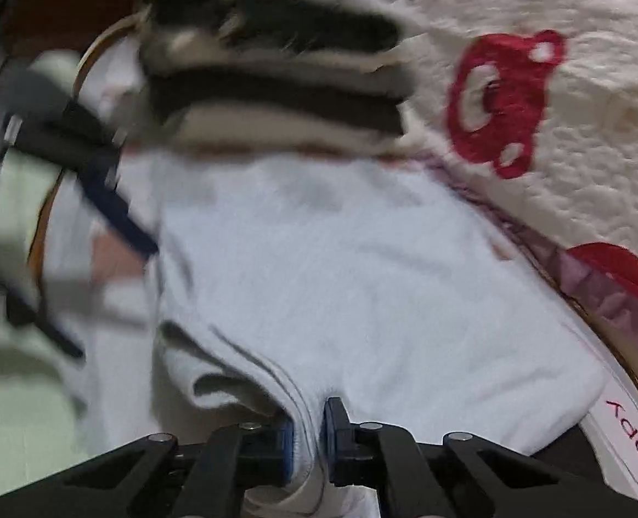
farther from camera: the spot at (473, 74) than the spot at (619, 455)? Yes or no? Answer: Yes
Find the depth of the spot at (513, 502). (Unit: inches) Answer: 2.2 in
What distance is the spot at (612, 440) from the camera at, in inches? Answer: 10.3 in
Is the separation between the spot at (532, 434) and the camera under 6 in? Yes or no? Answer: No
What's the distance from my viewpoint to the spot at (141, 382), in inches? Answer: 7.1 in
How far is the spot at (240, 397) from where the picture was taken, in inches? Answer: 5.3 in
